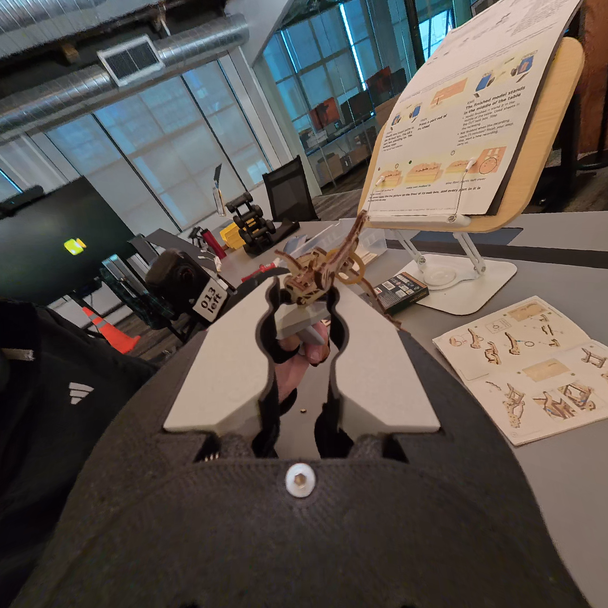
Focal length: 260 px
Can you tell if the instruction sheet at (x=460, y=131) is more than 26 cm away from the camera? yes
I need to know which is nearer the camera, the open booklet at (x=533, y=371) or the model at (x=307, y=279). the model
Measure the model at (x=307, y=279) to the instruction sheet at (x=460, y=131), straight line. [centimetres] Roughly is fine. 44 cm
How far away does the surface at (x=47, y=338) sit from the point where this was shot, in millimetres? 304 mm
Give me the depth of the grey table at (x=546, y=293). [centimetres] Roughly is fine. 42 cm
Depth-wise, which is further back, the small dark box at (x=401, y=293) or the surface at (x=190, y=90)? the surface at (x=190, y=90)
